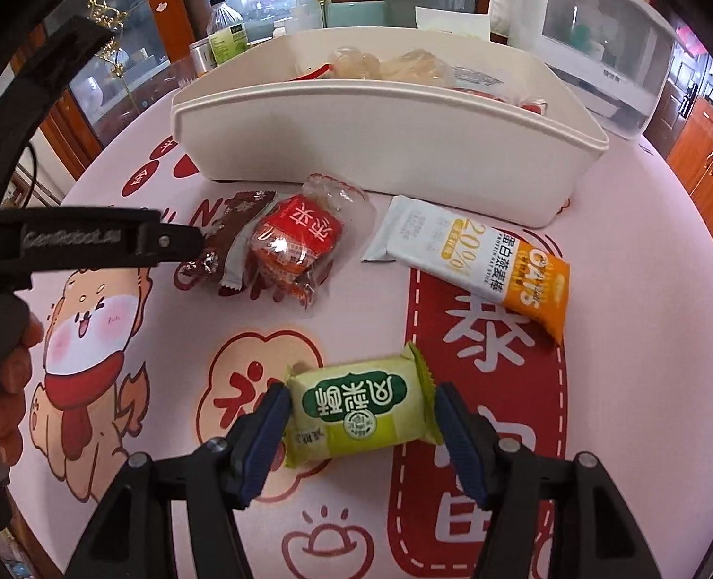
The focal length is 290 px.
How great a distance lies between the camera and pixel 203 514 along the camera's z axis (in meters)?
0.044

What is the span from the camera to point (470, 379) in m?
0.132

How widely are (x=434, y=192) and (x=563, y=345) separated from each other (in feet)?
0.412

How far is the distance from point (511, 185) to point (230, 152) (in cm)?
19.6

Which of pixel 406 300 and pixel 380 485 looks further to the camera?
pixel 406 300

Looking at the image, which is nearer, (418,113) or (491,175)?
(418,113)

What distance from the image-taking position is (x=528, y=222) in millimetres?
171

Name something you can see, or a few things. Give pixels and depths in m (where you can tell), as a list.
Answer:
- red clear-wrapped snack [294,242]
- white appliance [597,43]
- white bin [385,143]: 0.154 m
- brown snowflake-print pack [229,233]: 0.170 m
- green pastry pack [360,407]: 0.113 m

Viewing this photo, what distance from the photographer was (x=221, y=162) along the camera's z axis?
20.0 centimetres

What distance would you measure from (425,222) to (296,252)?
0.241 feet

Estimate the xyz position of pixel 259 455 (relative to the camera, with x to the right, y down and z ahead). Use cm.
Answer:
(-3.0, 5.0, 7.4)

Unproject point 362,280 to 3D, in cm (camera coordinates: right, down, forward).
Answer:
(0.3, -0.5, 16.4)

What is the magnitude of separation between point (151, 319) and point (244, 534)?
149 mm

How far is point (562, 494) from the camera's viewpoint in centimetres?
5.2

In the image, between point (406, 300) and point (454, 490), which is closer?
point (454, 490)

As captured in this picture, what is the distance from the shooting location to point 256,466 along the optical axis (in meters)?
0.070

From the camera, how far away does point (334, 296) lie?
0.527 feet

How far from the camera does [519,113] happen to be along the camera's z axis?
106 mm
